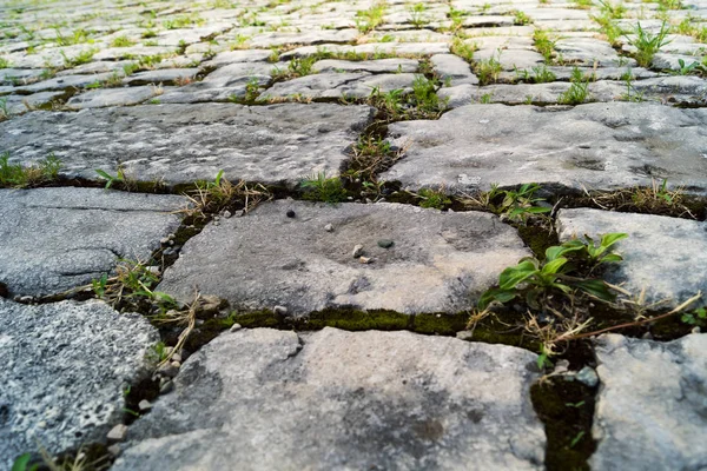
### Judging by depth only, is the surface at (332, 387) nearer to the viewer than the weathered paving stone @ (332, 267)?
Yes

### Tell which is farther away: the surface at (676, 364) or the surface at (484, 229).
surface at (484, 229)

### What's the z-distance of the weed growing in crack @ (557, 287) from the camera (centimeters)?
48.3

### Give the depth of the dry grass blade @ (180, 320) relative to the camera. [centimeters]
50.4

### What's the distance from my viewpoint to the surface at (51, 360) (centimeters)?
47.0

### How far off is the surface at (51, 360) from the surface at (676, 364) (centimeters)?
41.8

